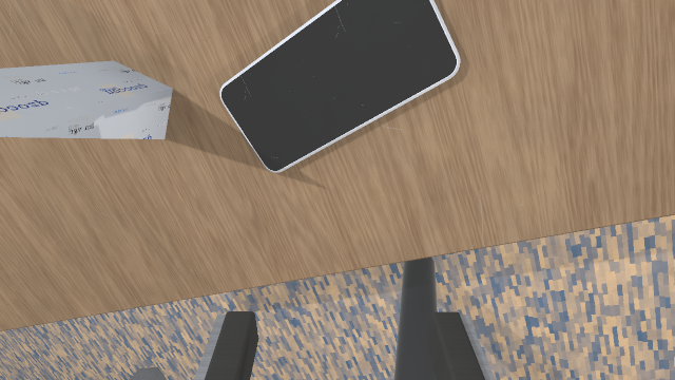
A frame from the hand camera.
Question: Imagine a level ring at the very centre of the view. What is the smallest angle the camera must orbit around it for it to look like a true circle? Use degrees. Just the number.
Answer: 27

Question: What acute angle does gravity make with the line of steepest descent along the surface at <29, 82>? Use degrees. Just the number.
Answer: 0

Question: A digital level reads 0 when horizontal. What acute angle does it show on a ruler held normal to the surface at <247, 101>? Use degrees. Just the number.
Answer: 90

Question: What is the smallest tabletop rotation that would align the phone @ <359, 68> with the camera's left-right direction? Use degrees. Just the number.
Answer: 32

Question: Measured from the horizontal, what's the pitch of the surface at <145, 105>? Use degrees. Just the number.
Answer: 90

